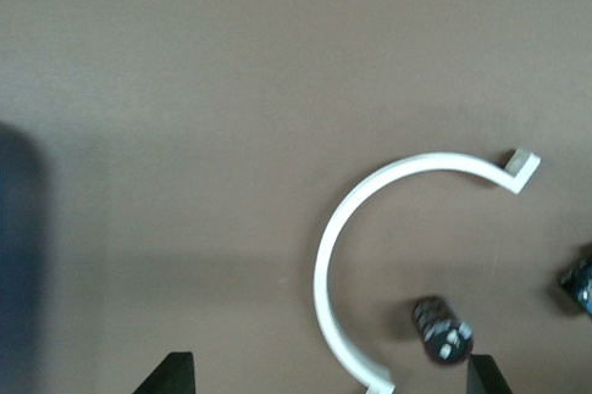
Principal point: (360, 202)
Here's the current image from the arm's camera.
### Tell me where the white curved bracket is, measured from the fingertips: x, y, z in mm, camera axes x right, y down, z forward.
(103, -77, 124)

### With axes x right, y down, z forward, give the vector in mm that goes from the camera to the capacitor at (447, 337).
(51, 79, 278)

